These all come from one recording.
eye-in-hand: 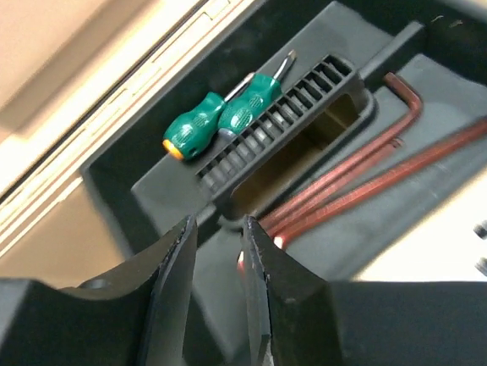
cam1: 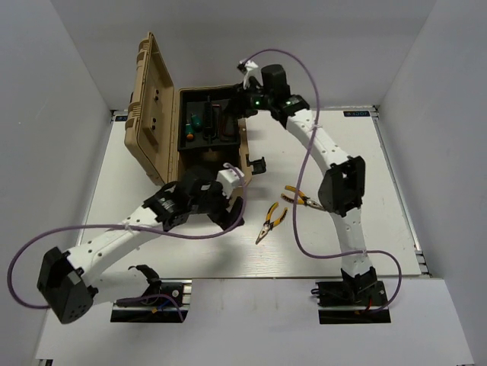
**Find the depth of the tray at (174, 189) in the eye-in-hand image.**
Looking through the camera, the tray at (174, 189) in the eye-in-hand image is about 11.4 inches away.

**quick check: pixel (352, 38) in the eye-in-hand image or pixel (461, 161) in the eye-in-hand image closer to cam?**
Of pixel (352, 38) in the eye-in-hand image and pixel (461, 161) in the eye-in-hand image, the camera is closer to pixel (461, 161) in the eye-in-hand image.

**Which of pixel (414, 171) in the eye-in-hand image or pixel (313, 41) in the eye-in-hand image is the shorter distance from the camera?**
Between pixel (414, 171) in the eye-in-hand image and pixel (313, 41) in the eye-in-hand image, the one more in the foreground is pixel (414, 171) in the eye-in-hand image.

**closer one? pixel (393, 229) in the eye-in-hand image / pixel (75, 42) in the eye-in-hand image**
Comparing pixel (393, 229) in the eye-in-hand image and pixel (75, 42) in the eye-in-hand image, the smaller distance from the camera belongs to pixel (393, 229) in the eye-in-hand image.

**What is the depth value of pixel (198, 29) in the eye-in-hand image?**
The depth of pixel (198, 29) in the eye-in-hand image is 10.8 inches.

